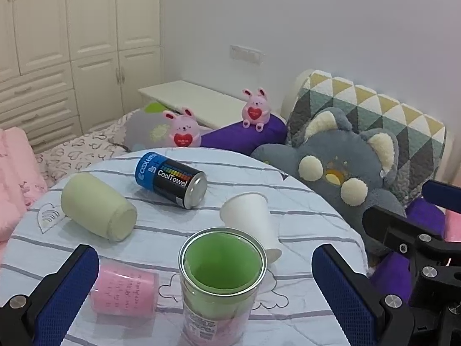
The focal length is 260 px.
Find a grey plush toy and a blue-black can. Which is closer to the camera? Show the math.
Grey plush toy: pixel (349, 167), depth: about 76.0 cm
Blue-black can: pixel (175, 181), depth: about 39.2 cm
Compare the depths: 39.2 < 76.0
Closer to the camera: blue-black can
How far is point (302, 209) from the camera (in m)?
0.412
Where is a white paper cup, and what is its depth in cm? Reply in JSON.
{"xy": [245, 213], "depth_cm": 32.7}
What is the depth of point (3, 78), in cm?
127.6
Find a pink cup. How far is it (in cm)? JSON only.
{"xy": [124, 290], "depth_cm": 23.7}
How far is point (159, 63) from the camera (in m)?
2.072
